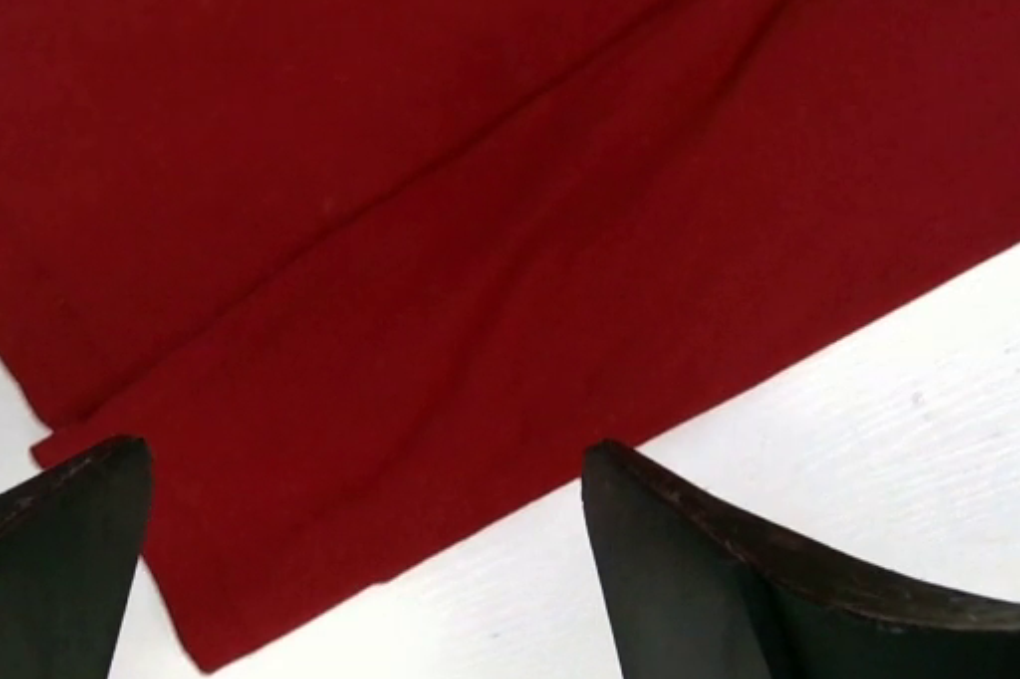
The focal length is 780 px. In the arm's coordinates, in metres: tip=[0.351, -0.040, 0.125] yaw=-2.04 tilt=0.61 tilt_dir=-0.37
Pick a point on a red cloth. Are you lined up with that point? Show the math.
Red cloth: at (375, 192)
Spot straight below the gripper: (399, 317)
Offset right in the picture ≈ -0.008 m
Offset up in the picture ≈ 0.040 m
Picture right, in the arm's axes = (cos(yaw), sin(yaw)) = (cos(-2.04), sin(-2.04)) = (-0.452, -0.892)
Picture up, in the arm's axes = (-sin(yaw), cos(yaw)) = (0.892, -0.452)
Move = offset right * picture right + offset up * picture up = -0.008 * (-0.452, -0.892) + 0.040 * (0.892, -0.452) = (0.039, -0.011) m
Target = tip + move = (0.351, -0.040) + (0.039, -0.011) = (0.390, -0.051) m
Distance to move = sqrt(0.039^2 + (-0.011)^2) = 0.041 m
Lined up (within 0.02 m)? 0.041 >= 0.02, so no
